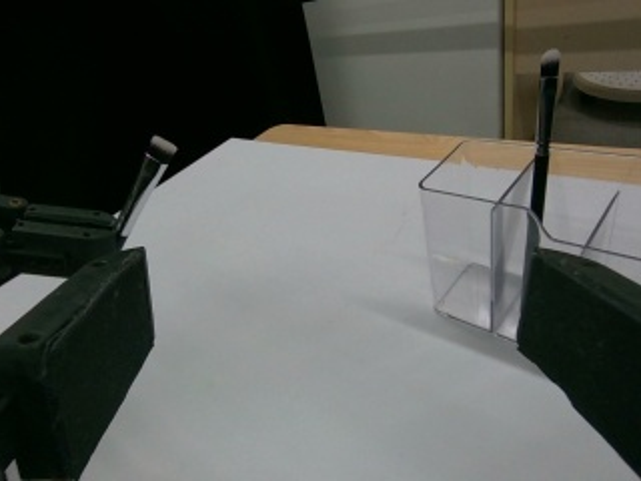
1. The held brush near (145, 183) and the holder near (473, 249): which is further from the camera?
the holder
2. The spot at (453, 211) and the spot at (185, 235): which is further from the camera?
the spot at (185, 235)
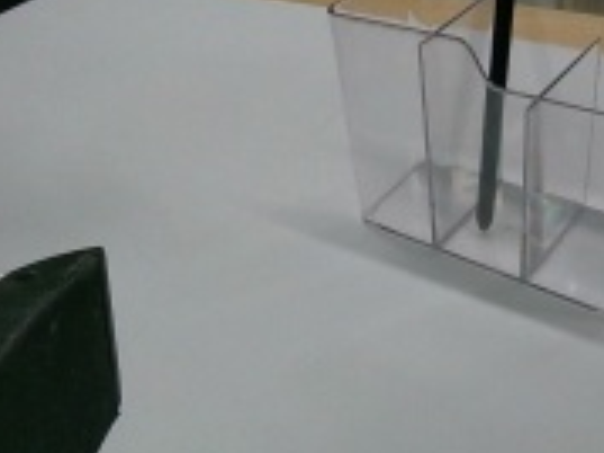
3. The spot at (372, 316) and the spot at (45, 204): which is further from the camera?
the spot at (45, 204)
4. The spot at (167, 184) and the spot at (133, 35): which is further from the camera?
the spot at (133, 35)
